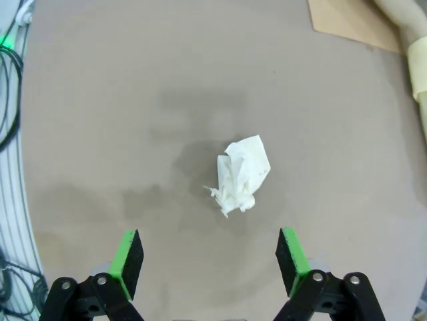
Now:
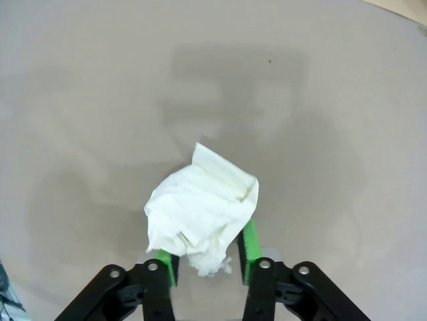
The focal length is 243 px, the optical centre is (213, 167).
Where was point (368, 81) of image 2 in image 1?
[334, 84]
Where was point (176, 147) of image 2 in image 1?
[220, 124]
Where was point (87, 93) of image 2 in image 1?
[156, 87]
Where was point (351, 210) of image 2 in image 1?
[332, 167]
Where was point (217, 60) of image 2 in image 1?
[245, 71]
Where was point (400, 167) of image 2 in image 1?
[361, 138]
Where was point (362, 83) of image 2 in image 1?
[330, 85]
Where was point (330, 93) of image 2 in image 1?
[311, 92]
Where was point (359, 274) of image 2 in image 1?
[346, 219]
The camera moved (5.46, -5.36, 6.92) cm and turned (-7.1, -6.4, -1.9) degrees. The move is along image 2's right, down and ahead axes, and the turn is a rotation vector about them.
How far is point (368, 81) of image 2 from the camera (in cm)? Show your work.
In image 1: (334, 84)
Lens distortion: too large to triangulate
Depth ≈ 12.9 cm
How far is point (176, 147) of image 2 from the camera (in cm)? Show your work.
In image 1: (220, 124)
Lens distortion: small
With the camera's turn undone = (220, 124) rotated by (7.1, 6.4, 1.9) degrees = (250, 92)
Parallax in x = 250 - 176 = 74 px
Pixels from centre = 250 - 213 = 37 px
Depth = (focal length * move right - pixels from centre * move ahead) / parallax = (243 * 5.46 - 37 * 6.92) / 74 = (1326.78 - 256.04) / 74 = 1070.74 / 74 = 14.5 cm
